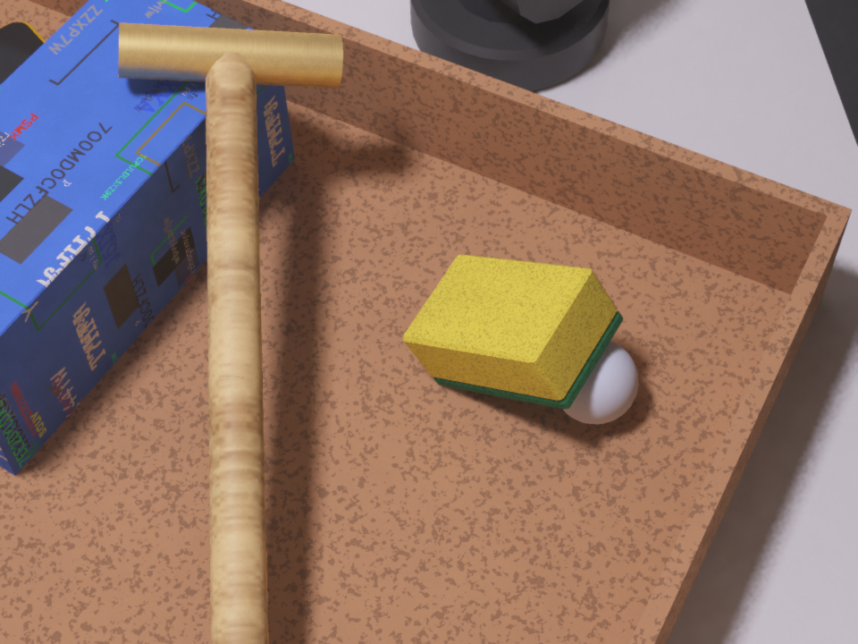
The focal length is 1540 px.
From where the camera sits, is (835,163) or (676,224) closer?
(676,224)

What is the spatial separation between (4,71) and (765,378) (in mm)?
484

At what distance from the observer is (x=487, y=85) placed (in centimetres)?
81.0

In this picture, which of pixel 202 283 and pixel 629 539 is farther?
pixel 202 283

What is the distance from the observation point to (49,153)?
2.486ft

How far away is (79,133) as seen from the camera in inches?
30.09

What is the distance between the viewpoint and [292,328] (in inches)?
32.08

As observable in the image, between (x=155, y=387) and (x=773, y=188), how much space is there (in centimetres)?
32.9

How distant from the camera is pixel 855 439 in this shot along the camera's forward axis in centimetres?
77.5

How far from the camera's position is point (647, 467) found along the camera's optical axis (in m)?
0.765

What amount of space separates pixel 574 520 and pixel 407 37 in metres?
0.335

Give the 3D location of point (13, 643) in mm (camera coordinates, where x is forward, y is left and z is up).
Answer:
(721, 194, -150)

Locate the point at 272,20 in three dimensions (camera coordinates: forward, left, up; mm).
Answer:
(849, 86, 166)

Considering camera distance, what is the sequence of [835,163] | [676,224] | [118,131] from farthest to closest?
[835,163] > [676,224] > [118,131]

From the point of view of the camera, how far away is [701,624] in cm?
72.3

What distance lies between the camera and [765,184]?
2.527ft

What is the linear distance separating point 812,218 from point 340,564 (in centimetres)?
28.8
